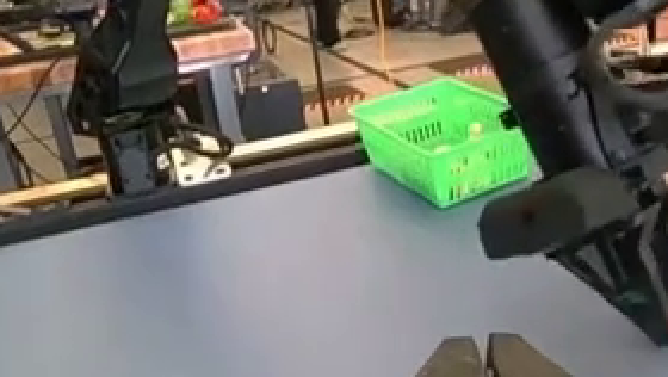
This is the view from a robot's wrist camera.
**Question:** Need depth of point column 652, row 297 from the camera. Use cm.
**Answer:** 39 cm

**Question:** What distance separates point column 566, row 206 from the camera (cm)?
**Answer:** 34 cm

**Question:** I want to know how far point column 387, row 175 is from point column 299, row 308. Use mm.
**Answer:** 267 mm

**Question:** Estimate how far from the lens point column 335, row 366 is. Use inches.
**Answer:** 18 in

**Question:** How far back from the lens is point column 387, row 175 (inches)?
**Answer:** 30 in

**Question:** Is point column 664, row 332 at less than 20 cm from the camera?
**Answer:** no

